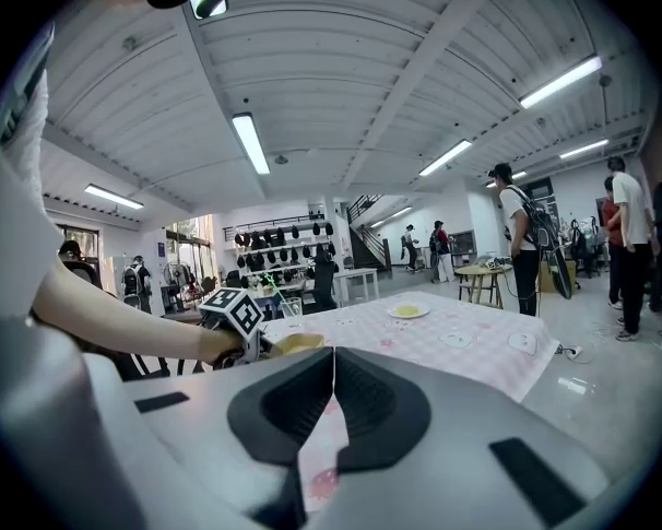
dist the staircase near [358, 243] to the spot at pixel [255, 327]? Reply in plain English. The Euclidean distance from the staircase near [358, 243] to the spot at pixel [255, 327] measures 5.33 metres.
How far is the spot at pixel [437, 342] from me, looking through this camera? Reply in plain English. The distance between the lens and the spot at pixel [437, 342] is 0.35 metres.
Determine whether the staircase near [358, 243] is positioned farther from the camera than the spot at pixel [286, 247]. Yep.
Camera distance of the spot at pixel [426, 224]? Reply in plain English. Relative to the camera, the spot at pixel [426, 224] sits at a depth of 4.71 metres.
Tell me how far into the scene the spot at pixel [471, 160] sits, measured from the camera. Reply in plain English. The z-distance from the camera to the spot at pixel [471, 160] is 2.77 metres.
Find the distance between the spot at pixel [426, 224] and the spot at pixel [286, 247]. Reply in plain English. The spot at pixel [426, 224] and the spot at pixel [286, 247] are 4.27 metres apart.
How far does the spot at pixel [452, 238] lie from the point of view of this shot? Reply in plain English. The depth of the spot at pixel [452, 238] is 4.20 metres.
